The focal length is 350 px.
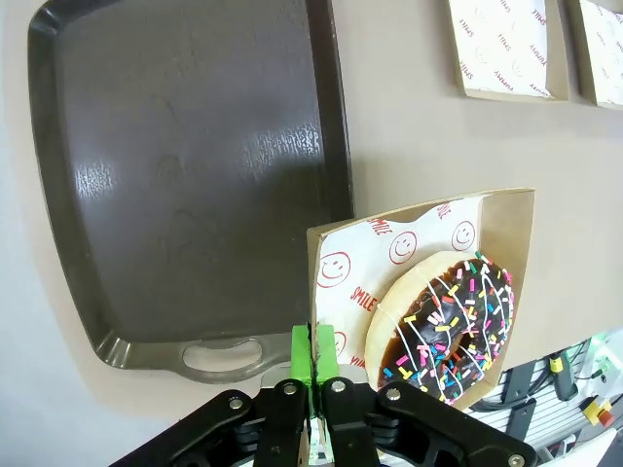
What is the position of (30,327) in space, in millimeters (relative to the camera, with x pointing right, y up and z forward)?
(-354, -113, 334)

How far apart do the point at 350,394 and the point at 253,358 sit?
0.263 meters

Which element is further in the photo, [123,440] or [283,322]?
[123,440]

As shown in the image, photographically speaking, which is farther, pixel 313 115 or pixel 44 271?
pixel 44 271

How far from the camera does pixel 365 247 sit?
0.144 meters

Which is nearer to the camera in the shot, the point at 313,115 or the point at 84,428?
the point at 313,115

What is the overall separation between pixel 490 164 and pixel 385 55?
144 millimetres

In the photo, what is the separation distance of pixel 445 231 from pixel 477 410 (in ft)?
2.095

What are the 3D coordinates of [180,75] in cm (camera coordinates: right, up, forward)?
(-11.2, 14.0, 26.7)

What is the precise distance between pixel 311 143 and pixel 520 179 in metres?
0.217

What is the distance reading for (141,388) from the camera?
0.365m

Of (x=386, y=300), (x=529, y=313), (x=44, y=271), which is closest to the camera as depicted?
(x=386, y=300)

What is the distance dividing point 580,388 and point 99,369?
3.152ft

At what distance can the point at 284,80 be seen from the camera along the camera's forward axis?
0.275 metres

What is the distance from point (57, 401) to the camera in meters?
0.373

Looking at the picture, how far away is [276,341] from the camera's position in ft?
1.125

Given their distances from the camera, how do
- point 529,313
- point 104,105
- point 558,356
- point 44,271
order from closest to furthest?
point 104,105, point 44,271, point 529,313, point 558,356

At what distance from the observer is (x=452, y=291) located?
15.3 centimetres

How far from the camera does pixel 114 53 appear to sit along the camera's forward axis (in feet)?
0.833

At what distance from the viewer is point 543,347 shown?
1.281 ft

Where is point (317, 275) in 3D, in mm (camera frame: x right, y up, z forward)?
(3, -14, 132)

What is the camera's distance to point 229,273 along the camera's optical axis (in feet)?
1.063

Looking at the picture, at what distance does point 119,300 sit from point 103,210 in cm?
9.6
